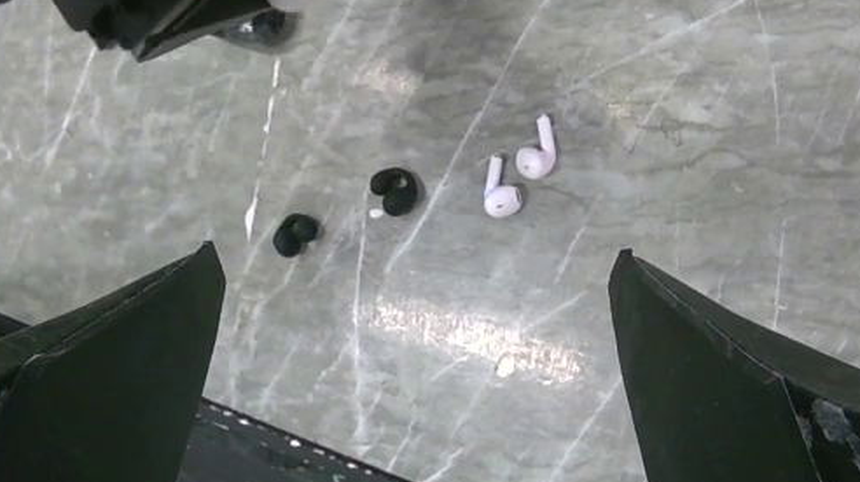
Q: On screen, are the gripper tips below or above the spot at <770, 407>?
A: above
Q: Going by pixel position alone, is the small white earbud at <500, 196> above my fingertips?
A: yes
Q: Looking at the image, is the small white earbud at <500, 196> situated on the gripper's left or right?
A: right
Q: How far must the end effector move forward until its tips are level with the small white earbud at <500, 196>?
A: 5.0 in
